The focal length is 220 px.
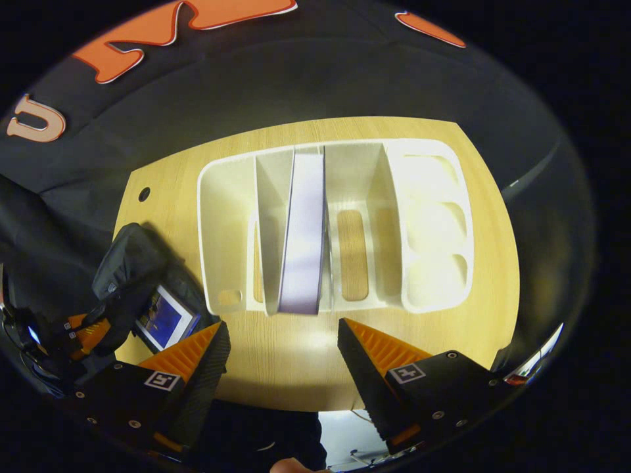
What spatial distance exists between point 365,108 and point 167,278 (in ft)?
2.078

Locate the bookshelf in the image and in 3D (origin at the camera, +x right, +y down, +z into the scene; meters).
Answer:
(431, 217), at (0.143, -0.027, 0.231)

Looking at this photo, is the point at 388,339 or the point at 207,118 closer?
the point at 388,339

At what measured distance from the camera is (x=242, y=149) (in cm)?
47.0

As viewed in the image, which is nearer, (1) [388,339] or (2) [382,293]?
(1) [388,339]

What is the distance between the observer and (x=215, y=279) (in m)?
0.274

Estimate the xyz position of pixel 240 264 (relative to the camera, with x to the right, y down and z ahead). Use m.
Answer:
(-0.135, 0.058, 0.366)

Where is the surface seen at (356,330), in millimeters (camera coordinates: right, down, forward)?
(29, 67, 123)

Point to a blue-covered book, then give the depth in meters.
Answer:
(165, 320), 0.341 meters

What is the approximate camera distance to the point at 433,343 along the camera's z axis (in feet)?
0.967

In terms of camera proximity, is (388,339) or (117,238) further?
(117,238)

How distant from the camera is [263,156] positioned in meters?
0.248

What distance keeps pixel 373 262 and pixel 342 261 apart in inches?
2.10

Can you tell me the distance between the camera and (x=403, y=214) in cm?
21.9

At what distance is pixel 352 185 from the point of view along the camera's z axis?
0.338 metres

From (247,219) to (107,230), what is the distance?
0.671 metres

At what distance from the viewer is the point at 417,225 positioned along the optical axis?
0.756 feet

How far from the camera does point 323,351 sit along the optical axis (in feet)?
1.060

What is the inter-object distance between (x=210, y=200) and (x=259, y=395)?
43.7cm
